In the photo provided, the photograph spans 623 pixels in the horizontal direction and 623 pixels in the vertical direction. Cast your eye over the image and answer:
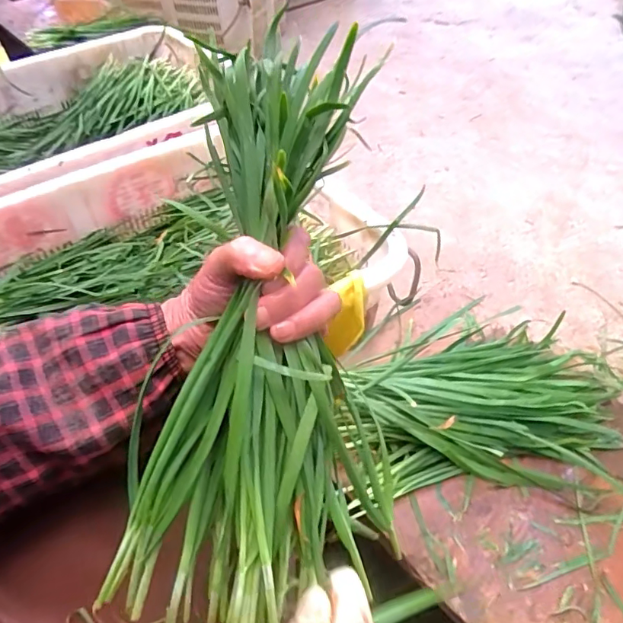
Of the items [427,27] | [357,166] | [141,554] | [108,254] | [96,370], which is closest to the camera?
[141,554]

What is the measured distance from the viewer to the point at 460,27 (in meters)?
2.183

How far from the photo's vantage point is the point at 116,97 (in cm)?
110.0

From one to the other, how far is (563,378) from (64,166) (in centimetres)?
81.8

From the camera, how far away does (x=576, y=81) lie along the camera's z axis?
1.786 metres

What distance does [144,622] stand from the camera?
1.287 ft

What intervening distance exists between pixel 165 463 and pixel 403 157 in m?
1.359

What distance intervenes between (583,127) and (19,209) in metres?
1.602

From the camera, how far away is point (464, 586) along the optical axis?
0.479m

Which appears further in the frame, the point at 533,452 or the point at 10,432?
the point at 533,452

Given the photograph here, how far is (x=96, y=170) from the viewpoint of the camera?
82.2 cm

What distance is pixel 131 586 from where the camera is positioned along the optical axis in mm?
305

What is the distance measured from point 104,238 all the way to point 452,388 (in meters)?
0.632

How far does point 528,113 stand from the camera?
5.346 ft

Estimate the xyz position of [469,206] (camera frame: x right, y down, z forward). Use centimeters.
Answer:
(42.6, -28.4, 133.2)

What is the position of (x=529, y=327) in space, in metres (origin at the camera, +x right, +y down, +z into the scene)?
(0.303, 0.022, 0.688)

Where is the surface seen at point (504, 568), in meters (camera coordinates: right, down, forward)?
(0.191, 0.253, 0.489)

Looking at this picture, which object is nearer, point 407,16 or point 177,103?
point 177,103

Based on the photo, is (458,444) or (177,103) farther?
(177,103)

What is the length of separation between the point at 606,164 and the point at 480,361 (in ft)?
3.772

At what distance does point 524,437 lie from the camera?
56.5 centimetres

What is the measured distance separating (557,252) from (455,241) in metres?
0.239

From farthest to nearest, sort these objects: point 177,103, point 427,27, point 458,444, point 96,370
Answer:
point 427,27 > point 177,103 > point 458,444 > point 96,370
